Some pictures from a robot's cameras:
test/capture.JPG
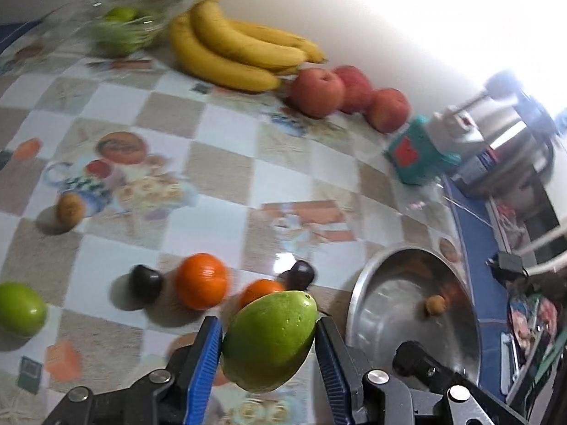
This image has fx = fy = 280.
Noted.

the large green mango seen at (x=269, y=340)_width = 35 millimetres
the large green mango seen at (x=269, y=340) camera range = 105 millimetres
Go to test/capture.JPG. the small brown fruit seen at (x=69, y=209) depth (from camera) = 171 millimetres
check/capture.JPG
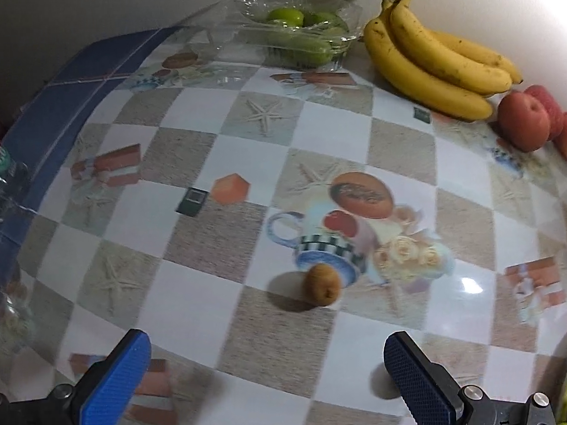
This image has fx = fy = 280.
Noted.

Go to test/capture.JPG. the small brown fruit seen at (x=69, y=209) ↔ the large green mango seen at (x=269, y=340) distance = 173 millimetres
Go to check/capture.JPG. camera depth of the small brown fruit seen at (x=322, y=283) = 164 millimetres
